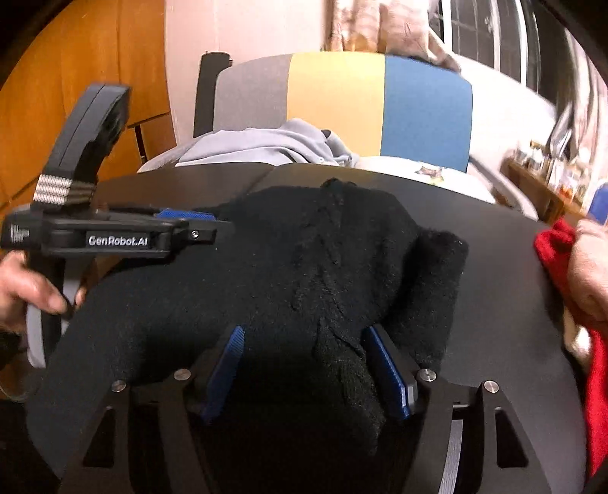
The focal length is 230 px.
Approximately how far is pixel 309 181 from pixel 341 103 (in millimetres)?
658

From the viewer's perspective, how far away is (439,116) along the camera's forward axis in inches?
25.54

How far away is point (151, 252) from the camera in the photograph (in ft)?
0.445

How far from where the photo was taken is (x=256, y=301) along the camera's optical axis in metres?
0.133

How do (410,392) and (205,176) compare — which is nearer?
(410,392)

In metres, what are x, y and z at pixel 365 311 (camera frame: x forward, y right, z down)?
(0.128, 0.035, 0.025)

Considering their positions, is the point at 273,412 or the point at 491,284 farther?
the point at 491,284

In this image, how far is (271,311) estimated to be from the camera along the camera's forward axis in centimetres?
12.8

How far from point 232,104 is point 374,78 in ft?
2.040

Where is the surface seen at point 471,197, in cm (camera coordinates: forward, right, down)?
(28.8, 26.3, -10.8)

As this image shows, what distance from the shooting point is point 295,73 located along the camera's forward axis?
70.9cm

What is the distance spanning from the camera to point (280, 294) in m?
0.135

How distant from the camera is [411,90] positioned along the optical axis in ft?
2.064

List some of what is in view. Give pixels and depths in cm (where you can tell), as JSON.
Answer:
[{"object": "black fuzzy knit garment", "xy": [304, 266]}, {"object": "dark tabletop", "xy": [494, 258], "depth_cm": 18.8}]

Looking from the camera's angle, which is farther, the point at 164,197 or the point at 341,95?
the point at 341,95

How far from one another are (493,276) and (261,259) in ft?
0.692

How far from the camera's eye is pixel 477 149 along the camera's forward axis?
65.4cm

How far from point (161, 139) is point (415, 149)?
4.667 ft
